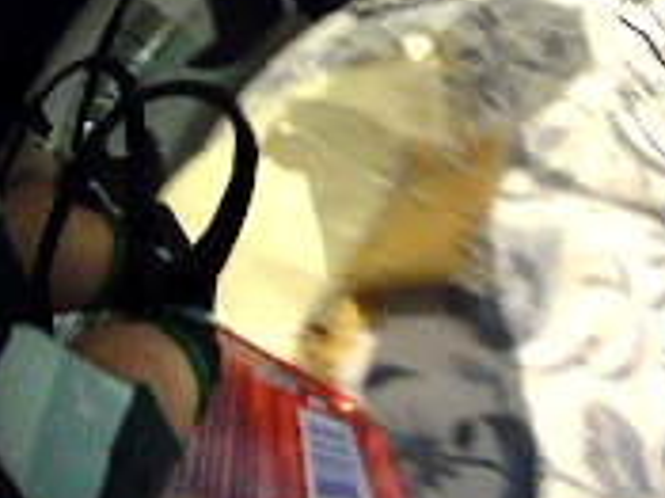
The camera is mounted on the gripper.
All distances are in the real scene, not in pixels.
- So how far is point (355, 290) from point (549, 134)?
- 16.4 centimeters
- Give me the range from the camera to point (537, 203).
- 15.4 centimeters
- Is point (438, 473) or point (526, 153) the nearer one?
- point (438, 473)
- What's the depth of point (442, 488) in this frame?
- 13.3 centimeters
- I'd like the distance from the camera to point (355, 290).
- 19.3 centimeters
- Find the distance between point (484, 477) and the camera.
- 12.2 centimeters
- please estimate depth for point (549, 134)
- 16.4 centimeters
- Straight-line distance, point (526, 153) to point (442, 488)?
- 21.6 centimeters
